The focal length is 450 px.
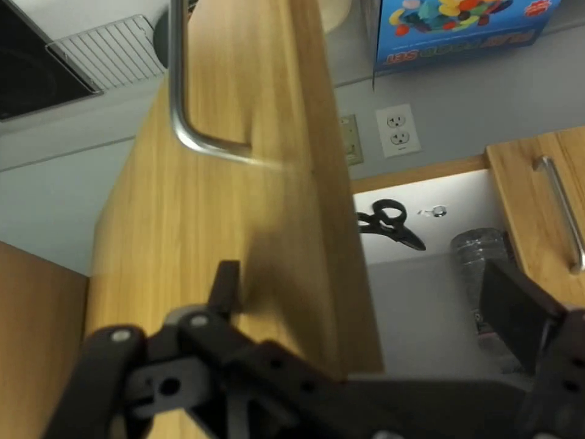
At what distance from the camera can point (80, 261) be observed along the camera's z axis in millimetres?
959

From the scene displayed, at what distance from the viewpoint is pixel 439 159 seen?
0.843m

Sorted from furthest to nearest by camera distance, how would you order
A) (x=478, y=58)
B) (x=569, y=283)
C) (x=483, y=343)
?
(x=478, y=58), (x=483, y=343), (x=569, y=283)

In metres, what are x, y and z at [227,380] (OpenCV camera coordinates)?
(-0.014, 0.034, 0.095)

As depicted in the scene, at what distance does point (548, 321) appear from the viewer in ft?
0.413

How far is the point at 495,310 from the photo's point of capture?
15.2 cm

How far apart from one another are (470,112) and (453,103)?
3.8 cm

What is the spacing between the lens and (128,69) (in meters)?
0.979

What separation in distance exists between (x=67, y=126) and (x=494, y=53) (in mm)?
984

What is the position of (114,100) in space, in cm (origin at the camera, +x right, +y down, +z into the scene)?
(-43.2, -28.9, 106.4)

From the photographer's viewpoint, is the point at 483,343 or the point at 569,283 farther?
the point at 483,343

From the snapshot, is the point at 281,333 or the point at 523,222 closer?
the point at 281,333

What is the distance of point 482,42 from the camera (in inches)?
31.55

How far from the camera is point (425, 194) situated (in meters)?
0.497

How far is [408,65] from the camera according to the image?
84.5 centimetres

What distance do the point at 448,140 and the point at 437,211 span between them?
0.362 meters

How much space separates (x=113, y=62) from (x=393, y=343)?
809mm
